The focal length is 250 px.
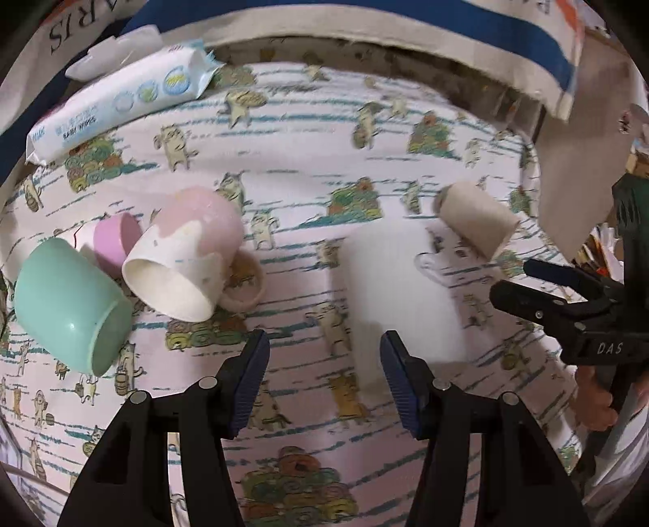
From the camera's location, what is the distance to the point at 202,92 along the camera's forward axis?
0.160m

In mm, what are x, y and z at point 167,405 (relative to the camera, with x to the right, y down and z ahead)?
(-53, 46, 63)

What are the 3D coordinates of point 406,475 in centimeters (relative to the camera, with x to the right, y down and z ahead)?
(5.9, 14.5, 12.5)

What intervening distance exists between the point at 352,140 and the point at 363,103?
0.143 feet

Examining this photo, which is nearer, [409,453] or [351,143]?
[409,453]

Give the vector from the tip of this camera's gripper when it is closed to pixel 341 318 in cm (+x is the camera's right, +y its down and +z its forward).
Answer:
(1.6, 0.6, 8.2)

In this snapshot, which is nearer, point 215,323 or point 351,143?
point 215,323

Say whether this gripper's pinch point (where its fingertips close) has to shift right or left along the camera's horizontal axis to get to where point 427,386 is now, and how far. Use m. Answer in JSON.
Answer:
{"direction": "right", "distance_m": 0.036}

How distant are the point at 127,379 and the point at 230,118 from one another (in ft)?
0.807

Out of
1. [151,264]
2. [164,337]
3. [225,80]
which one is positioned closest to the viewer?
[151,264]

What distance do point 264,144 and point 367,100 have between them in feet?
0.385

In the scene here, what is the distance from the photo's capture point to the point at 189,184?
22.0cm

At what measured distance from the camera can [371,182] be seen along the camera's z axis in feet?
0.952

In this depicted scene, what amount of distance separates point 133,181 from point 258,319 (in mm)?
193

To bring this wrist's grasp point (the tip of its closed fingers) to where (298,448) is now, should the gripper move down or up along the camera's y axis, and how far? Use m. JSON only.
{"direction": "down", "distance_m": 0.086}

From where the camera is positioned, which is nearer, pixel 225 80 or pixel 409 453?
pixel 409 453

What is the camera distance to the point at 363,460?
0.439 feet

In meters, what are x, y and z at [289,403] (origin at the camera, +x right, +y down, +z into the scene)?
(-0.024, 0.095, 0.159)

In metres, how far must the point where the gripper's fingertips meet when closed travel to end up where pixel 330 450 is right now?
0.089

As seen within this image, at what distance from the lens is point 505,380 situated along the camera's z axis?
0.174m

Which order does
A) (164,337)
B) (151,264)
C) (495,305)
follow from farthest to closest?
(164,337)
(151,264)
(495,305)

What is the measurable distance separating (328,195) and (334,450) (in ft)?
0.853

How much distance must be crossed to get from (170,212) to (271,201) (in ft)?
0.417

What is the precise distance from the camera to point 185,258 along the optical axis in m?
0.145

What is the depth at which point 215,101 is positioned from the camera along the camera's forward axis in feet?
0.558

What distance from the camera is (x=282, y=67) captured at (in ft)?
0.775

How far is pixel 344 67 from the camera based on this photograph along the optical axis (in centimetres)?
27.6
